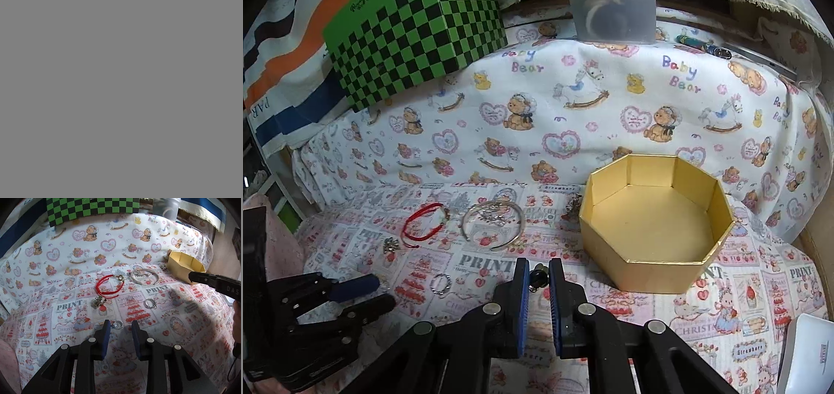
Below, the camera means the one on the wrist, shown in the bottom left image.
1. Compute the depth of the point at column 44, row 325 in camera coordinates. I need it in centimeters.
12 centimeters, roughly.
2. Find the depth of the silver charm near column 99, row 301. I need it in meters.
It's 0.15 meters away.
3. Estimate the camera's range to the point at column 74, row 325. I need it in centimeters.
Around 12 centimeters.
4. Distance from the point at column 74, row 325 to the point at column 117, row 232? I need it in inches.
It's about 8 inches.
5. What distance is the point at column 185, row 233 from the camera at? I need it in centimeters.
Approximately 18 centimeters.
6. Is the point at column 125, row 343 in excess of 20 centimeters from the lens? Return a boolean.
false
